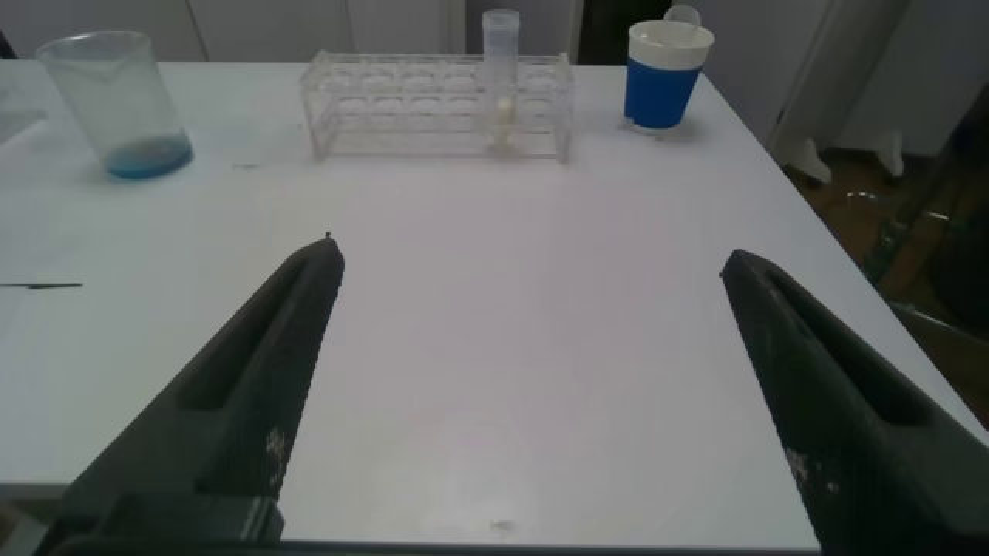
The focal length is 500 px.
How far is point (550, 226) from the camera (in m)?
0.398
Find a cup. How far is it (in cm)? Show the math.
Location: (671, 44)
Endpoints: (627, 67), (699, 71)
Span in pixels = sqrt((699 - 627)**2 + (71 - 67)**2) = 72 px
Physical span ~ 6.7 cm
Depth = focal length * physical span / span in pixels = 500 * 6.7 / 72 = 46.5 cm
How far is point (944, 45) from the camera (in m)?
1.533
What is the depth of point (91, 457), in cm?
25.7
